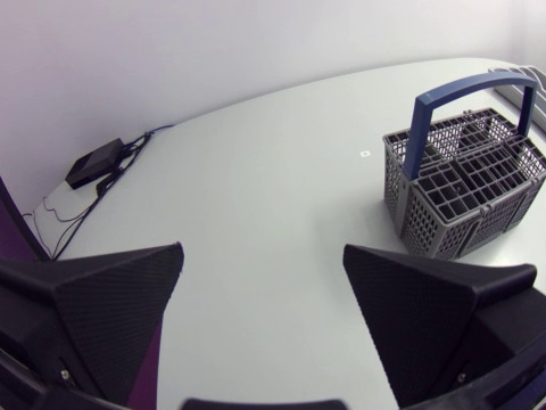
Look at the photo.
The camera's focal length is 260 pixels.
Estimate the camera's range to the point at <127, 54>. (in cm) Round it. Answer: 57 cm from the camera.
Is the point at <174, 232> farther from the camera than the point at <438, 293>? (yes/no) Answer: yes
What distance is the point at <231, 321> from the camera at? (in cm) Round it. Answer: About 32 cm.
The point at <189, 215> or the point at <241, 333>, which one's closer? Answer: The point at <241, 333> is nearer.
Compute the norm of the vector from the point at <174, 232> to the point at <127, 54>. (in cm) Round it. Answer: I'd say 56 cm.
Where along the depth axis is the point at <157, 385>, counting from the camera? (in cm) Round it. Answer: About 27 cm.
distance from the point at <231, 321> to the point at <241, 333>? (in cm) Round it. Answer: Looks like 2 cm.
Using depth, how far is the point at <438, 293> from the point at <189, 215>? (in cm) Round it. Answer: Roughly 47 cm in a straight line.
